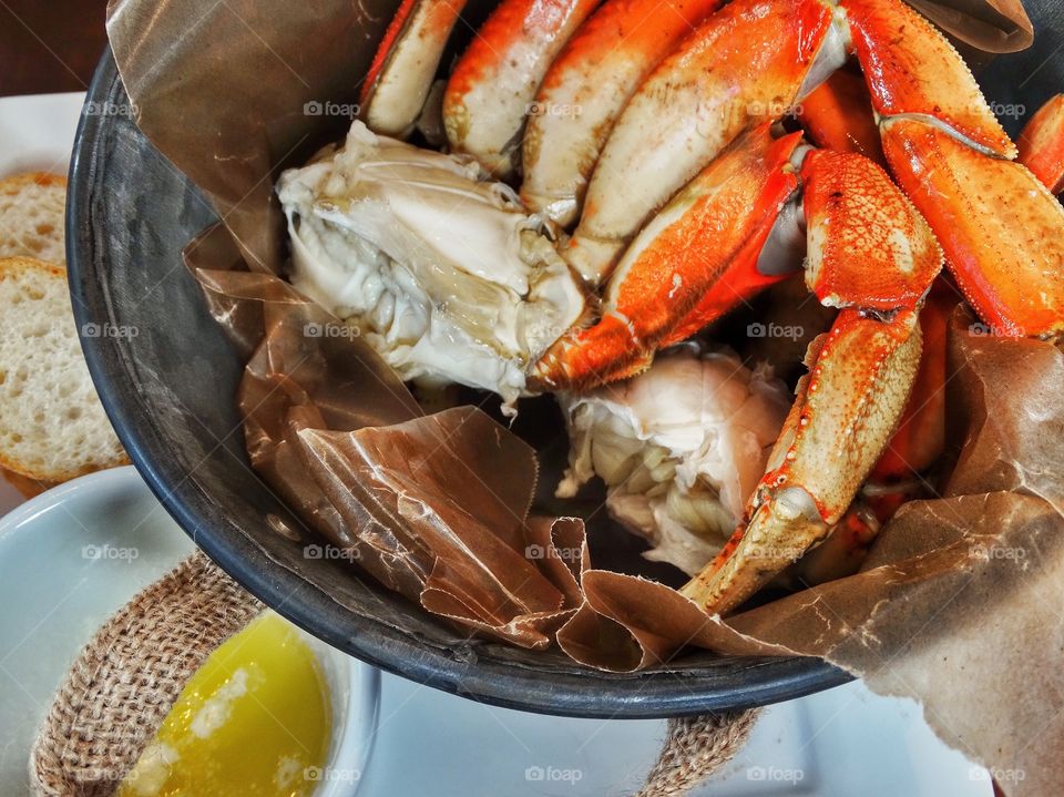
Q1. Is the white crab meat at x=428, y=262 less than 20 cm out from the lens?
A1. no

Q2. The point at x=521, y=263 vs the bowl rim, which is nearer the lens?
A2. bowl rim

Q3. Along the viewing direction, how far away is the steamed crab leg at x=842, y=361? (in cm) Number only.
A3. 35.7

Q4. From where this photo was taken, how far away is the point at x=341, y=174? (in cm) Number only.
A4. 41.1

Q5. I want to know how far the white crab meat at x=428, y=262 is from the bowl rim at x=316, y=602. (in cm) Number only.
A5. 11.3

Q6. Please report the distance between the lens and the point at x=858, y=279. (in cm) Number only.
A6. 36.0

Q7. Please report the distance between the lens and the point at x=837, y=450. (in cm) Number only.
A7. 35.1

